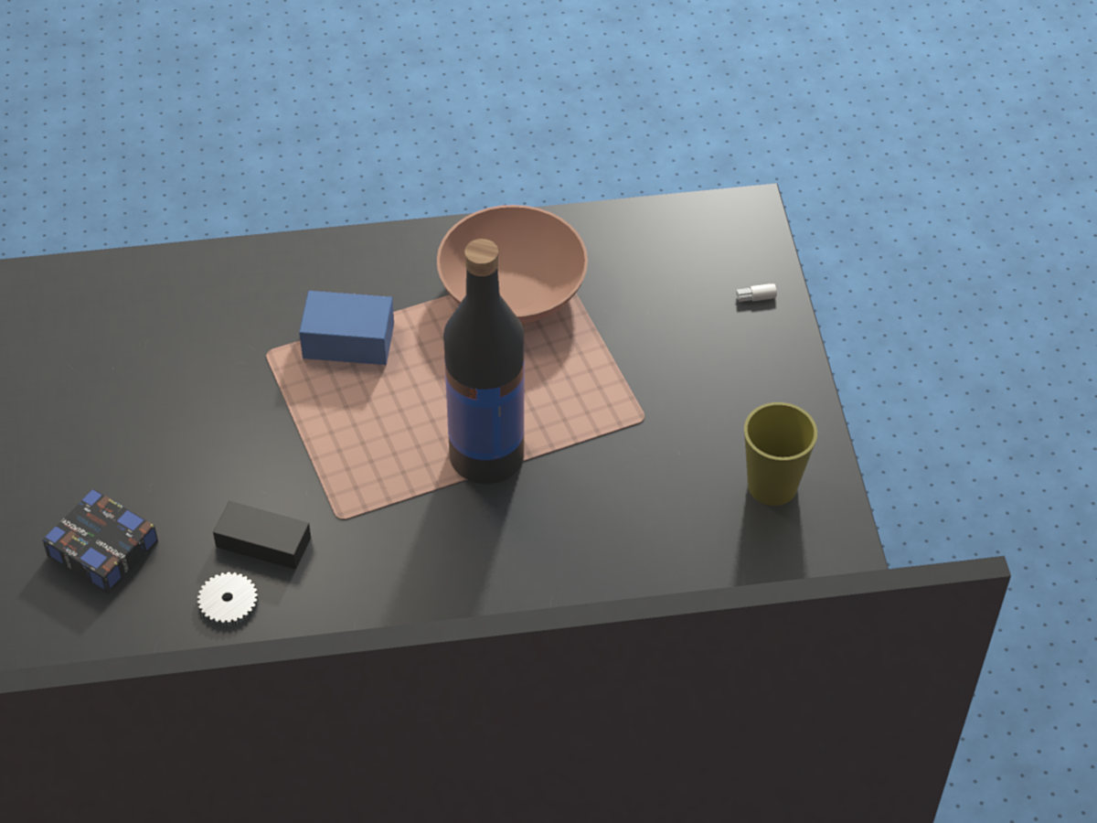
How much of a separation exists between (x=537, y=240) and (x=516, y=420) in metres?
0.306

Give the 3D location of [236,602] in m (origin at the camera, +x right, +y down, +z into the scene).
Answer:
(-0.297, 0.181, 2.038)

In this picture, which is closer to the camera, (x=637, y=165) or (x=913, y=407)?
(x=913, y=407)

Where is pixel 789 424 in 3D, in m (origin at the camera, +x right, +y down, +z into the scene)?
(0.237, 0.013, 2.105)

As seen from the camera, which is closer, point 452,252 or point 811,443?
point 811,443

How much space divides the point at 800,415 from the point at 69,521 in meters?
0.717

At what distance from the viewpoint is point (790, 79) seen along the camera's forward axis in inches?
133.51

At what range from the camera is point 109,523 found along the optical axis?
2.070 meters

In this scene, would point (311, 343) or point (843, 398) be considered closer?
point (311, 343)

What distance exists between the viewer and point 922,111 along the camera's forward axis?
3.348m

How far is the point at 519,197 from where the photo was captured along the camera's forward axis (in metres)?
3.227

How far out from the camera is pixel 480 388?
2.017 meters

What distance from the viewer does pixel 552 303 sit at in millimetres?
2272

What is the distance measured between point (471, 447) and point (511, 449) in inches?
1.64

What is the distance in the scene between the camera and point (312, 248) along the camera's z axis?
7.659 ft

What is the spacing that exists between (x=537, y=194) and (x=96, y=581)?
1.346 meters

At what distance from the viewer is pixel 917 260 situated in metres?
3.153
